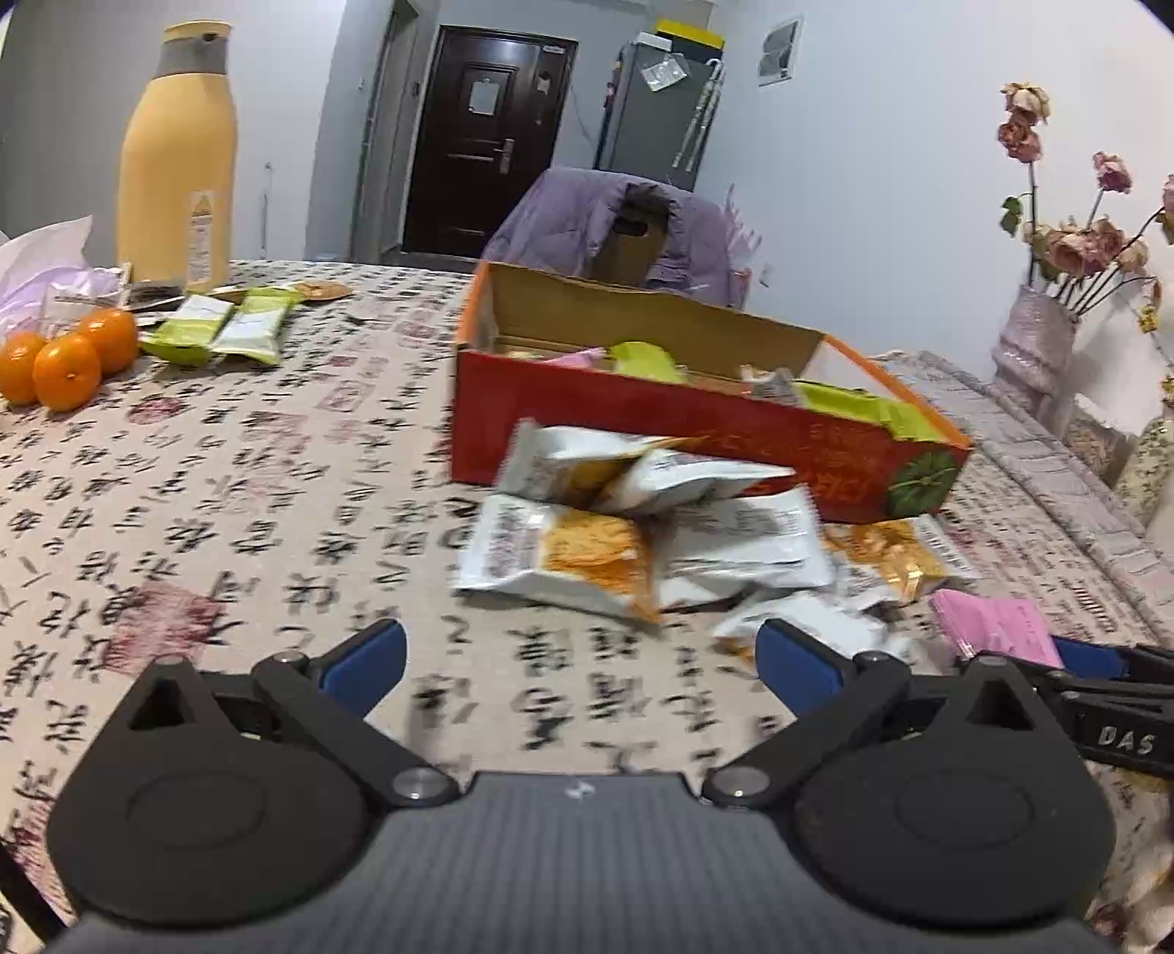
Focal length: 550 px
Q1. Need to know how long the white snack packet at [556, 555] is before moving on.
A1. 75mm.

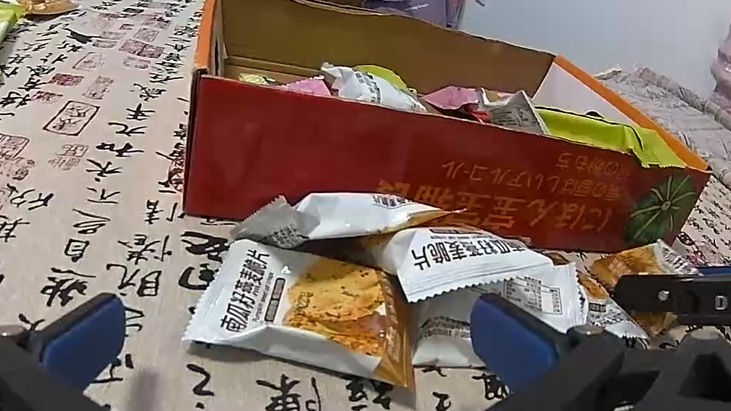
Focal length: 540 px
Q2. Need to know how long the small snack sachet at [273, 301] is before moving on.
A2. 77mm.

